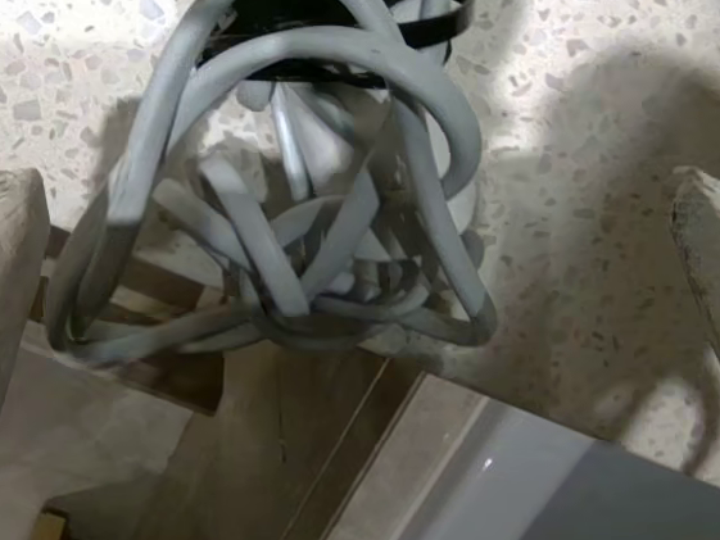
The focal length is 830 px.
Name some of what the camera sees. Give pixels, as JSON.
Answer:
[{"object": "bundled cord", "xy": [281, 257]}]

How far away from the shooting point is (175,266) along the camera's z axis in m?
0.21

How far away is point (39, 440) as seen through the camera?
122.4 cm

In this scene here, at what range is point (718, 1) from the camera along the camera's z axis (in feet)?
0.65

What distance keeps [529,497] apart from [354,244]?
39.0 cm

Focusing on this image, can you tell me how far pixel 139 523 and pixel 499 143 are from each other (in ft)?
3.94

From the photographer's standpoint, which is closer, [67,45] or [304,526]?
[67,45]

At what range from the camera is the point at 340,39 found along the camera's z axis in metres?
0.12

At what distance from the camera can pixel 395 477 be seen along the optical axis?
523mm

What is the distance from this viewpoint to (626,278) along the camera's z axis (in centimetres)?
22.2

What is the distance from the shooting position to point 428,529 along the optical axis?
0.52 metres

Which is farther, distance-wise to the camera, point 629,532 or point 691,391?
point 629,532

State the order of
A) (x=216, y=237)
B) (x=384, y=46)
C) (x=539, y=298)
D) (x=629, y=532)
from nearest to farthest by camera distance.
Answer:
(x=384, y=46) < (x=216, y=237) < (x=539, y=298) < (x=629, y=532)

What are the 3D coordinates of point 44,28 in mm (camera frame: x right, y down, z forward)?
(-72, -55, 181)

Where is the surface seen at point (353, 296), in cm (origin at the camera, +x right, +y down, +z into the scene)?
(-0.2, 0.6, 18.9)

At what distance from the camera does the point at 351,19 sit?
13.6cm

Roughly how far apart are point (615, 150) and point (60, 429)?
3.835ft
